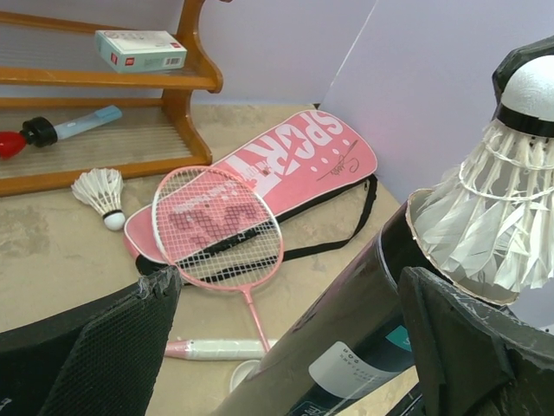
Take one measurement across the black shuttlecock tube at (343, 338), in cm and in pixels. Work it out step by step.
Real span ≈ 6.1 cm
Edges: (309, 308), (388, 379)
Span in pixels = sqrt((388 - 309)^2 + (379 - 308)^2) = 106 px
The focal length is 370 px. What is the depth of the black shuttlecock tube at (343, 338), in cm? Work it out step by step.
Depth = focal length * real span / span in pixels = 370 * 6.1 / 106 = 21.3 cm
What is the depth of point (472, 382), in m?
0.09
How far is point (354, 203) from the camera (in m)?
0.84
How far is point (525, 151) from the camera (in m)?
0.13
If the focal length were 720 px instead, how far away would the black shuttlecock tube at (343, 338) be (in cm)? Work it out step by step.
Depth = focal length * real span / span in pixels = 720 * 6.1 / 106 = 41.4 cm
